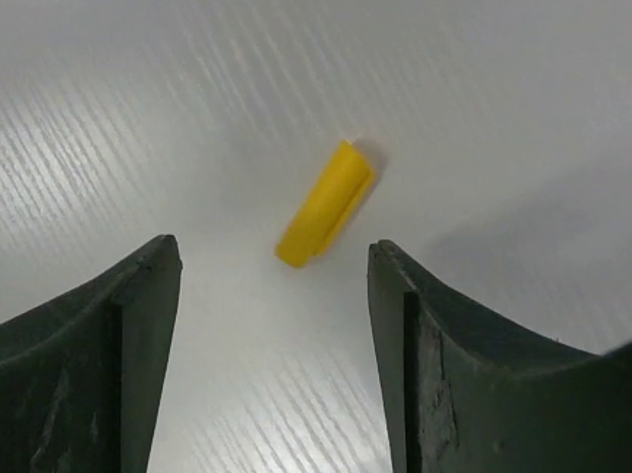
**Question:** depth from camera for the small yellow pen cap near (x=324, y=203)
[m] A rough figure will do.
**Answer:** Looks like 0.18 m.

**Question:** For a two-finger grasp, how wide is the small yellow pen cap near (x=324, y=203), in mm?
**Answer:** I'd say 14 mm.

